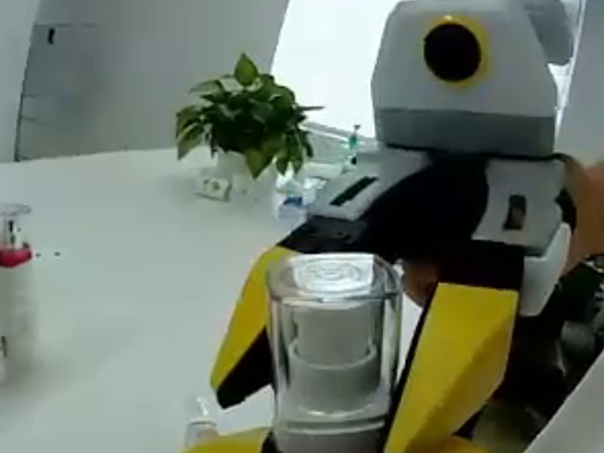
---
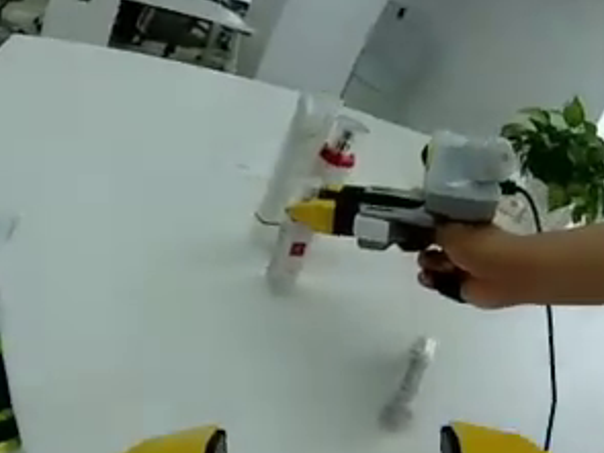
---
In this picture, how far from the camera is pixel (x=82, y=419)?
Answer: Around 0.8 feet
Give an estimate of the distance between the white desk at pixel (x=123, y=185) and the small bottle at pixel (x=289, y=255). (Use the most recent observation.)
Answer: Around 0.7 feet
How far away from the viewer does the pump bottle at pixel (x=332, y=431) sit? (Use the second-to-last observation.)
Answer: Around 0.3 feet
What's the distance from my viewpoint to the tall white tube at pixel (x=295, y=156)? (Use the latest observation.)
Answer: Around 1.4 feet
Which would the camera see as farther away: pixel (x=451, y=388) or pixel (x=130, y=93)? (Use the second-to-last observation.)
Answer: Pixel (x=130, y=93)
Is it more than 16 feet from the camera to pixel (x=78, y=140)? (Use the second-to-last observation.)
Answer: No
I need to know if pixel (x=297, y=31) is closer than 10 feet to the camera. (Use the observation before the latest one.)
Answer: Yes
